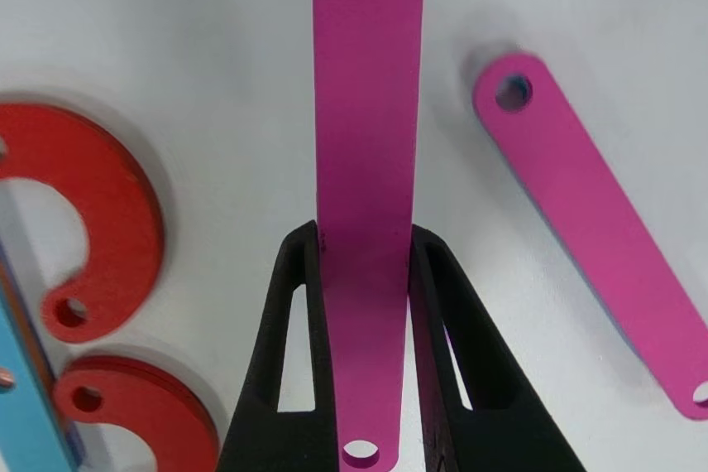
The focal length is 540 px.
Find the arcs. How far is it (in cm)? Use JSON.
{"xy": [121, 215], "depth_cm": 14.6}
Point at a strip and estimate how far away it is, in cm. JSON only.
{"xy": [368, 137], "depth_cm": 10.6}
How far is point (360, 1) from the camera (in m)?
0.095
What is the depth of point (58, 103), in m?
0.144
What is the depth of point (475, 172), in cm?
15.0
